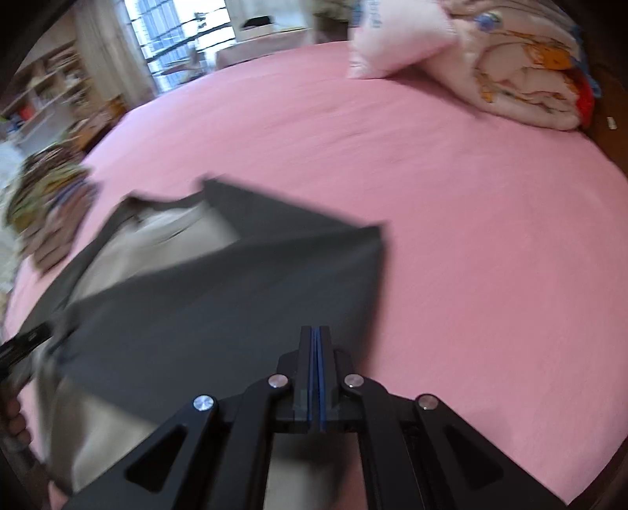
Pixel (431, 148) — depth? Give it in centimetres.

29.2 cm from the camera.

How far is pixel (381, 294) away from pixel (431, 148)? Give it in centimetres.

Best guess: 25.2 cm.

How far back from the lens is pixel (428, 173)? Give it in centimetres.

26.3 cm.

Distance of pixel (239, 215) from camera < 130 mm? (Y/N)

N.

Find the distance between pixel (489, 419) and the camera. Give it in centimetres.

Maybe 12.1 cm.

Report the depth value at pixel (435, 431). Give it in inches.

About 2.0 in from the camera.

